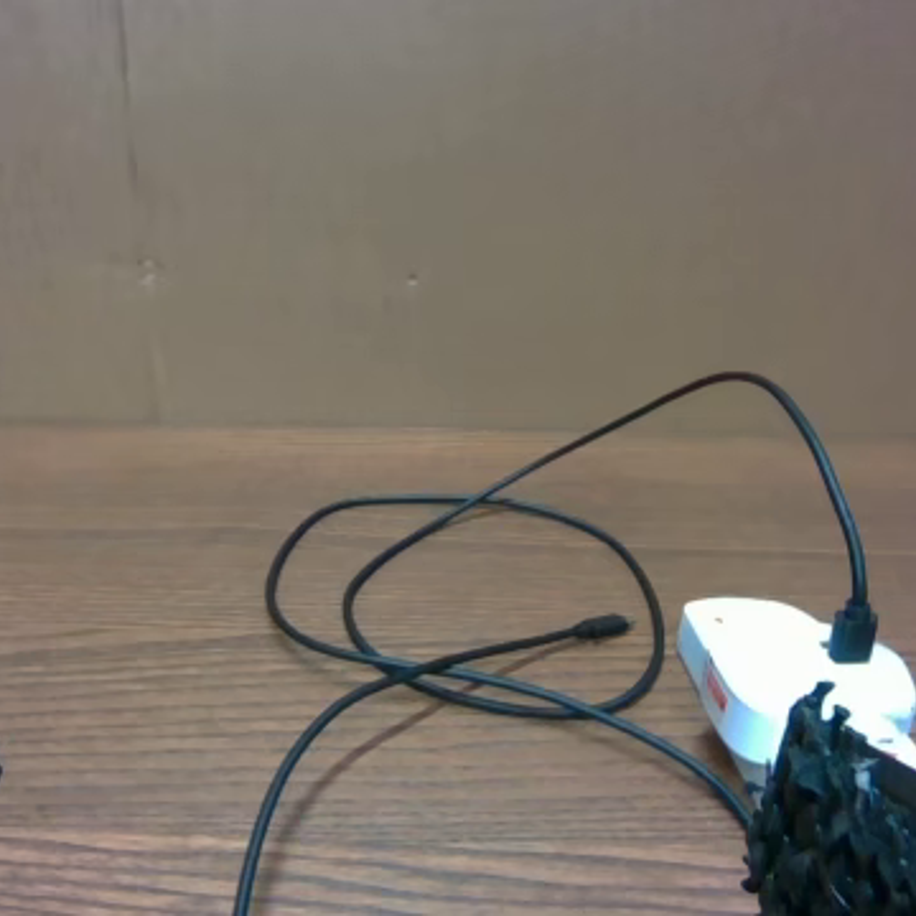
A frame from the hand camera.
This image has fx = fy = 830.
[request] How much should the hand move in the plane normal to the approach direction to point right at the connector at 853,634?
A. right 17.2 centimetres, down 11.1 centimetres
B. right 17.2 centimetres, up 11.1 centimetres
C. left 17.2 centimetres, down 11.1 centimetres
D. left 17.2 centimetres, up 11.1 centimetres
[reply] A
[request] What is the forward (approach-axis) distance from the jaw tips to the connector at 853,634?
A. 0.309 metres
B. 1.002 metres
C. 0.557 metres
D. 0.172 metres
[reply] D
